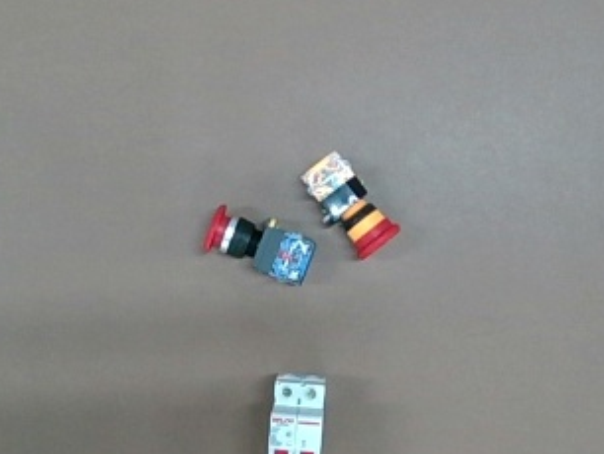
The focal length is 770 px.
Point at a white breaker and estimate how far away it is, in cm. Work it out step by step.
Position in the image: (295, 429)
Edges: (269, 431), (320, 434)
Span in the image = √((320 - 269)² + (434 - 431)²) = 51 px
Real span ≈ 3.5 cm
Depth = focal length × real span / span in the image = 770 × 3.5 / 51 = 52.8 cm
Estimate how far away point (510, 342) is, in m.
0.580
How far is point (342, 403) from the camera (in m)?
0.579
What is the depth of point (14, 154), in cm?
58.0
